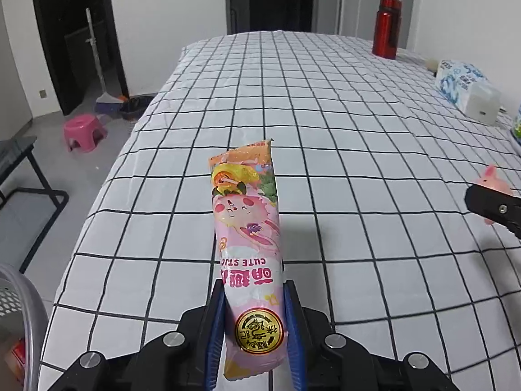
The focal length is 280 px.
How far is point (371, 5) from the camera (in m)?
1.40
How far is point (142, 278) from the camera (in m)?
0.18
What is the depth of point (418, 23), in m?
0.82
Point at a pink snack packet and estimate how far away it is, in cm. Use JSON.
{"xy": [243, 174], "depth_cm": 15.1}
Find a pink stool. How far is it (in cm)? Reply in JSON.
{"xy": [79, 131], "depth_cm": 155.2}
